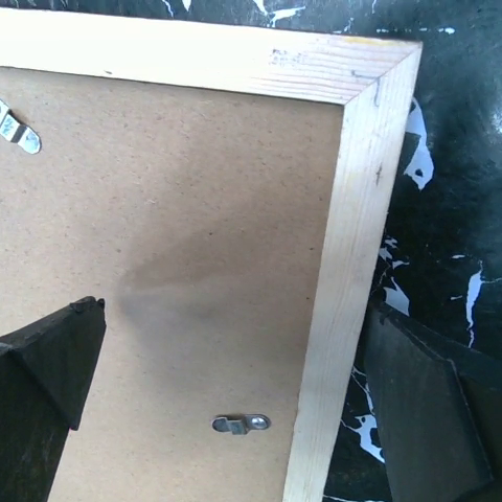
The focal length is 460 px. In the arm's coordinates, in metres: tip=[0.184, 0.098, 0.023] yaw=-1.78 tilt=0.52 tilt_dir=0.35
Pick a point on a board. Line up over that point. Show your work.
Board: pixel (190, 208)
Spot straight below the gripper: (233, 300)
Error right in the picture ≈ -0.013 m
Error up in the picture ≈ 0.032 m
Picture right, in the arm's axes = (cos(yaw), sin(yaw)) = (cos(-1.78), sin(-1.78)) = (-0.208, -0.978)
Picture up, in the arm's axes = (-sin(yaw), cos(yaw)) = (0.978, -0.208)
Move = error right × picture right + error up × picture up = -0.013 × (-0.208, -0.978) + 0.032 × (0.978, -0.208) = (0.034, 0.006) m
New position = tip + move = (0.184, 0.098) + (0.034, 0.006) = (0.218, 0.104) m
Length of the move = √(0.034² + 0.006²) = 0.035 m
Lined up to begin with (within 0.02 m)? 0.035 ≥ 0.02, so no
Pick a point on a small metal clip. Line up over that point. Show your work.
Small metal clip: pixel (15, 131)
Spot straight below the gripper: (233, 300)
Error right in the picture ≈ -0.071 m
Error up in the picture ≈ 0.054 m
Picture right, in the arm's axes = (cos(yaw), sin(yaw)) = (cos(-1.78), sin(-1.78)) = (-0.208, -0.978)
Picture up, in the arm's axes = (-sin(yaw), cos(yaw)) = (0.978, -0.208)
Move = error right × picture right + error up × picture up = -0.071 × (-0.208, -0.978) + 0.054 × (0.978, -0.208) = (0.068, 0.058) m
New position = tip + move = (0.184, 0.098) + (0.068, 0.058) = (0.252, 0.156) m
Length of the move = √(0.068² + 0.058²) = 0.089 m
Lined up to begin with (within 0.02 m)? 0.089 ≥ 0.02, so no
